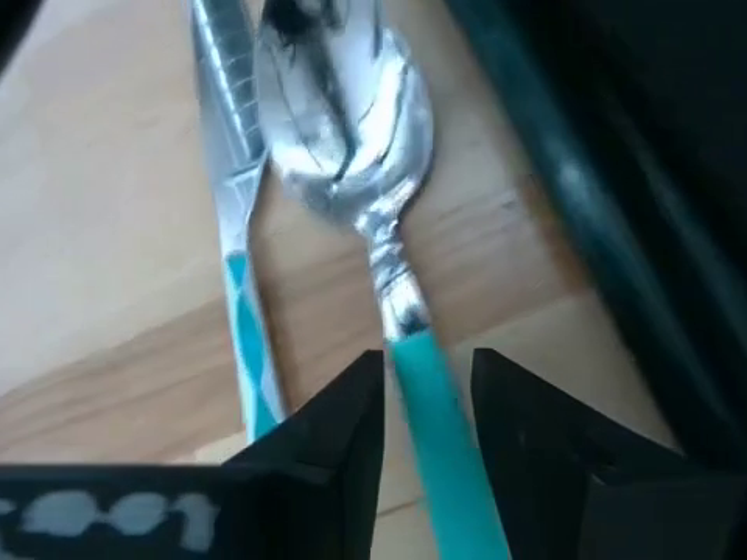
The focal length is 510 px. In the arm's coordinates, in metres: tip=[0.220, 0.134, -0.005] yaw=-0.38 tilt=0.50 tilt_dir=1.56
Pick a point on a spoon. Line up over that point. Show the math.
Spoon: at (350, 108)
Spot straight below the gripper: (435, 371)
Gap right in the picture ≈ -0.017 m
Gap up in the picture ≈ 0.060 m
Picture right, in the arm's axes = (cos(yaw), sin(yaw)) = (cos(-0.38), sin(-0.38)) = (0.929, -0.371)
Picture up, in the arm's axes = (-sin(yaw), cos(yaw)) = (0.371, 0.929)
Move = gap right * picture right + gap up * picture up = -0.017 * (0.929, -0.371) + 0.060 * (0.371, 0.929) = (0.006, 0.062) m
New position = tip + move = (0.220, 0.134) + (0.006, 0.062) = (0.226, 0.196) m
Distance to move = sqrt(0.006^2 + 0.062^2) = 0.062 m
Lined up before moving (within 0.02 m)? 0.062 >= 0.02, so no
